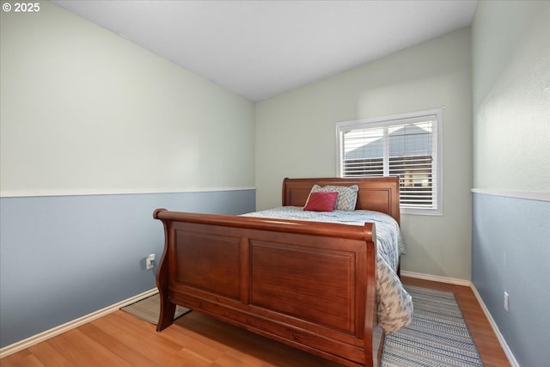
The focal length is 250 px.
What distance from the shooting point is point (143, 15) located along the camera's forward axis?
82.6 inches

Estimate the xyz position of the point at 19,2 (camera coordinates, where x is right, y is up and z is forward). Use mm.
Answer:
(-1814, 1287, 1765)

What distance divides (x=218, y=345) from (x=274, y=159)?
282 centimetres

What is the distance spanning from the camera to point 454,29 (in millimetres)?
2814

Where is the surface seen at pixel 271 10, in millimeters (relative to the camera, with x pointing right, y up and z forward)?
(-34, 1512, 2176)

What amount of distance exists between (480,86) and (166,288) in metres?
3.32

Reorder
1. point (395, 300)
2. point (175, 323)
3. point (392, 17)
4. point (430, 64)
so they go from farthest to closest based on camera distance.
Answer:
point (430, 64) → point (392, 17) → point (175, 323) → point (395, 300)

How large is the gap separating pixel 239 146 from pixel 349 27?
217cm

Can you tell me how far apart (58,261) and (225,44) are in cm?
248

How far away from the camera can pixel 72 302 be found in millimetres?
2008

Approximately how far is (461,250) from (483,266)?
2.16 ft

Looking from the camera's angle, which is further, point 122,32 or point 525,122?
point 122,32

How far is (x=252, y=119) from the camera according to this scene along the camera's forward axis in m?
4.23

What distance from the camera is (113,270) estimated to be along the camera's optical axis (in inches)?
90.1

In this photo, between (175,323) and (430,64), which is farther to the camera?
(430,64)

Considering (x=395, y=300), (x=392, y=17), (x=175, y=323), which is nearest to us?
(x=395, y=300)

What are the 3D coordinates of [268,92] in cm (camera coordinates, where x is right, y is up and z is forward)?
(-10, 144, 393)

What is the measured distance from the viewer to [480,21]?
2.31 metres

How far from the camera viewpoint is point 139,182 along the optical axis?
2525 millimetres

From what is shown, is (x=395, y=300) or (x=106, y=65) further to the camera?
(x=106, y=65)

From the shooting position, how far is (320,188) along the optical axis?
3320 millimetres

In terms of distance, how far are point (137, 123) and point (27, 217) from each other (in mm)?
1167

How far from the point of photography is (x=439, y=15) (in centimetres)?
251
